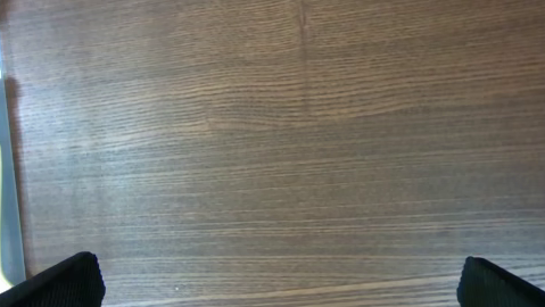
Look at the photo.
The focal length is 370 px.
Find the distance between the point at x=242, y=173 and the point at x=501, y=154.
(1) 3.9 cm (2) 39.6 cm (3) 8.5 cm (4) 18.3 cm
(4)
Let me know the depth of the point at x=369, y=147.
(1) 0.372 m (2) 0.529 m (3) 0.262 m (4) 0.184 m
(3)
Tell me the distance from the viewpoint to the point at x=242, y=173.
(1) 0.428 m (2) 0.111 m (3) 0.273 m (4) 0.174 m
(3)
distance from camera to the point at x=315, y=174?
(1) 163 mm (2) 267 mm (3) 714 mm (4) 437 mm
(2)
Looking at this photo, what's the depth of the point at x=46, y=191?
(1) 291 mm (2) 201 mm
(1)
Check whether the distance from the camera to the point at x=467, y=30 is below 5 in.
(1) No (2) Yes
(1)
